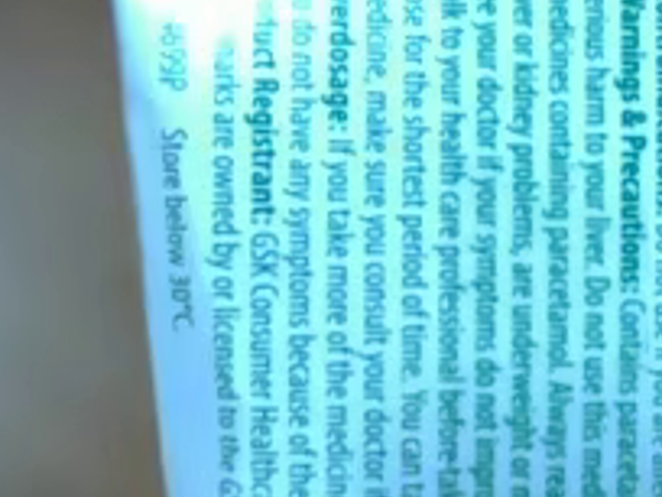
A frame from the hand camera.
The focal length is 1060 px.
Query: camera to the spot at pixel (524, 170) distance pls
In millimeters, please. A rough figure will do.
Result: 64 mm
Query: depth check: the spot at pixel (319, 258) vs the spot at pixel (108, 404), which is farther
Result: the spot at pixel (108, 404)
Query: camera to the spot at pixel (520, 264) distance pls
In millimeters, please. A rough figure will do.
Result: 64 mm
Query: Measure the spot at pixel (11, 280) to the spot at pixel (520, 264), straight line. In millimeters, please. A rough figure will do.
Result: 256 mm
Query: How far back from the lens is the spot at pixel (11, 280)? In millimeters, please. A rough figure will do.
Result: 302 mm
